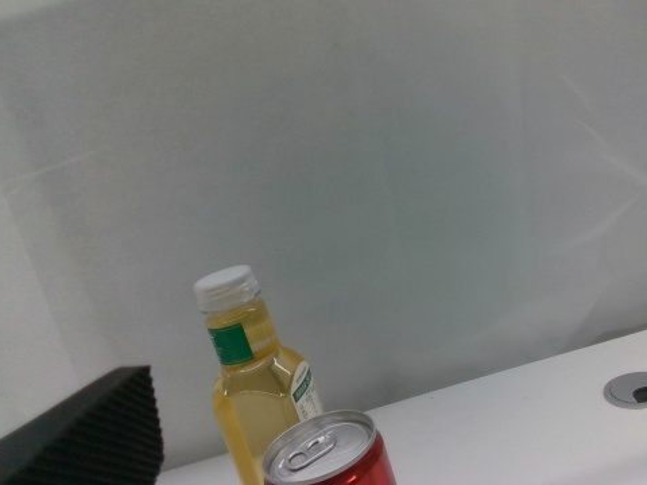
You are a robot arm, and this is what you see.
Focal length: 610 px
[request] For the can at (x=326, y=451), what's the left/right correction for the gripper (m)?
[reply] 0.034 m to the left
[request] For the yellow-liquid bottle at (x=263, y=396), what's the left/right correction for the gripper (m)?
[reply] 0.090 m to the left
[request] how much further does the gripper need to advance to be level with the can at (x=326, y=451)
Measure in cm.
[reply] Roughly 12.0 cm
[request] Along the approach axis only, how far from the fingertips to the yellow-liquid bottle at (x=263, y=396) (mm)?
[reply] Roughly 244 mm
